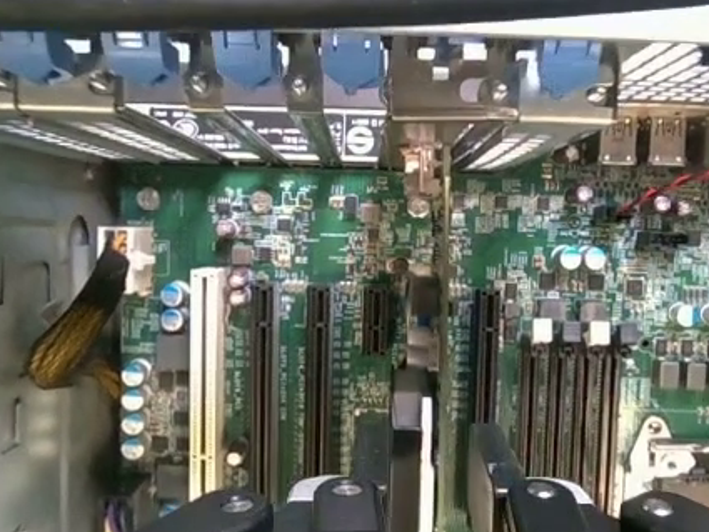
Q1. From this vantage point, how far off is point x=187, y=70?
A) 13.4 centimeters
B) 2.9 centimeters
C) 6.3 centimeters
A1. A

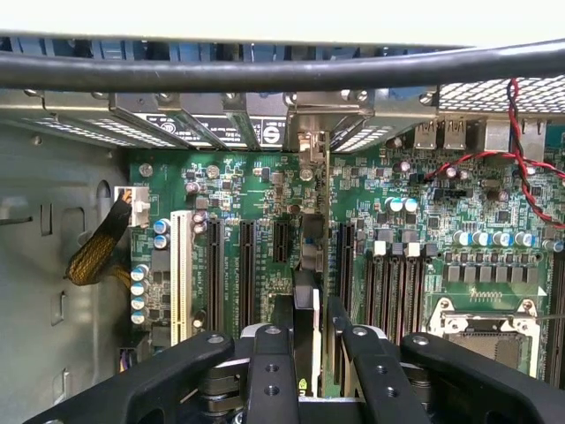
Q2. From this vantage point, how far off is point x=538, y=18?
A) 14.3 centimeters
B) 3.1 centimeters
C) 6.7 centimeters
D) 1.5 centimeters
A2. C

